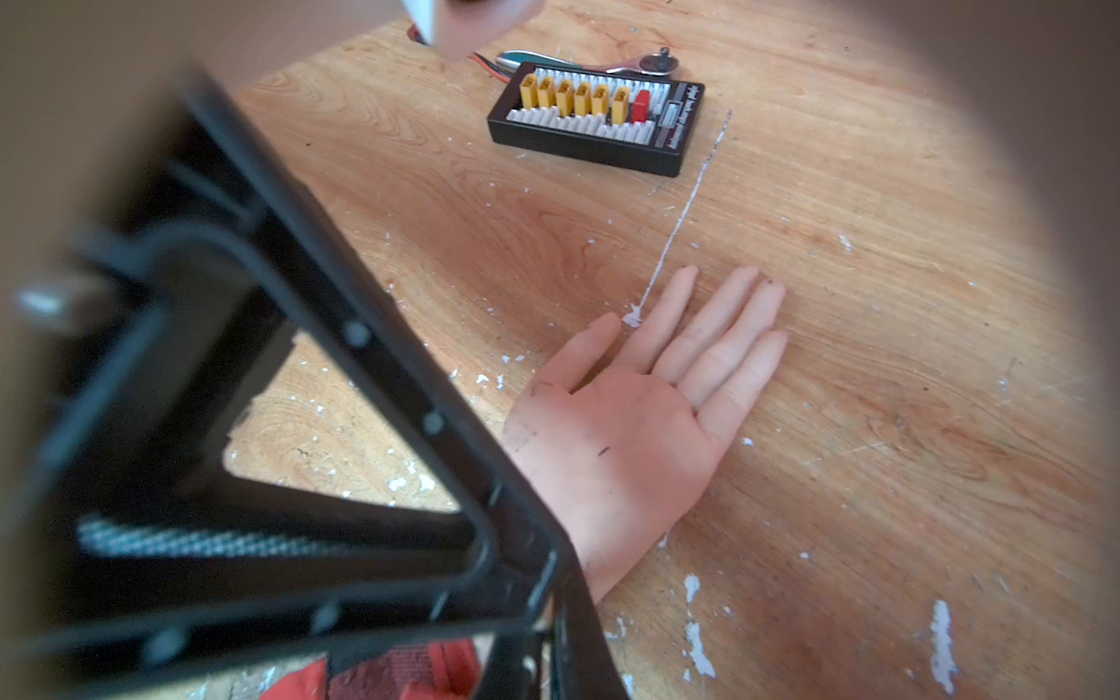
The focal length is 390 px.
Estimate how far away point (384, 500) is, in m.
0.197
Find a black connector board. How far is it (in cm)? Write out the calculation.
Location: (585, 122)
Edges: (501, 94), (691, 131)
Apparent size = sqrt((691 - 501)**2 + (131 - 94)**2) = 194 px
Physical size ~ 14.1 cm
Depth = focal length * physical size / apparent size = 390 * 14.1 / 194 = 28.3 cm
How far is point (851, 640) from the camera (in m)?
0.152
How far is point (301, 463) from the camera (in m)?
0.212
